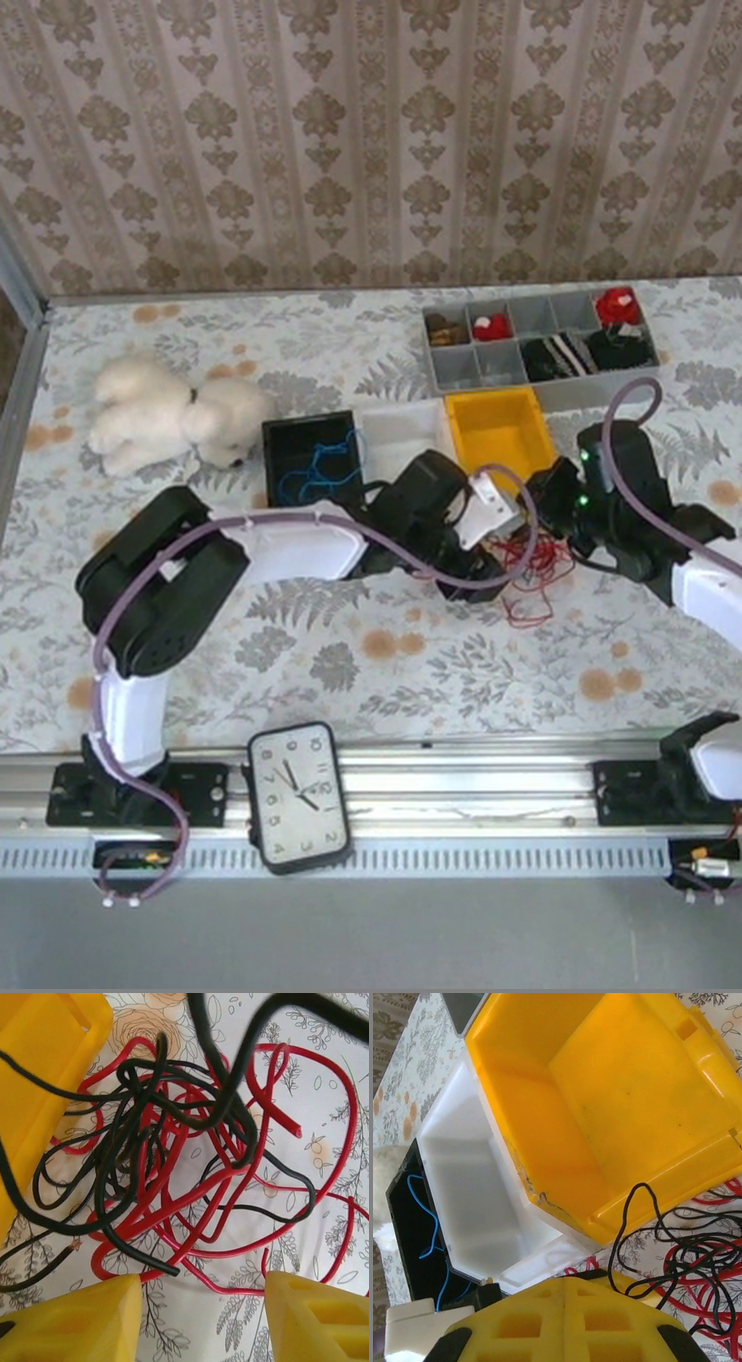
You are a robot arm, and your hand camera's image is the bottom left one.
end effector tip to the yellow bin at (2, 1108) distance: 3.2 in
